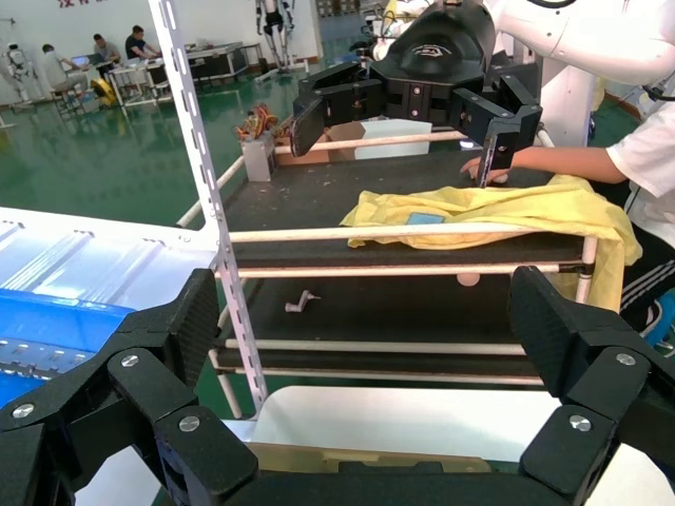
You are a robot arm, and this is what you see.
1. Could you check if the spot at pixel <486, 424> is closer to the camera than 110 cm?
yes
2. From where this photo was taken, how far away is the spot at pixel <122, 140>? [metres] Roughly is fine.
5.15
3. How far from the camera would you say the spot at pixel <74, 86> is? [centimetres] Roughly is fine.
626
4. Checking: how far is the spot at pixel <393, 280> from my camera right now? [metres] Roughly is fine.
1.73
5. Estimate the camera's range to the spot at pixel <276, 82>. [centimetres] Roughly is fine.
703
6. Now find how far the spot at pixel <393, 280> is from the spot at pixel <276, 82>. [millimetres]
6063
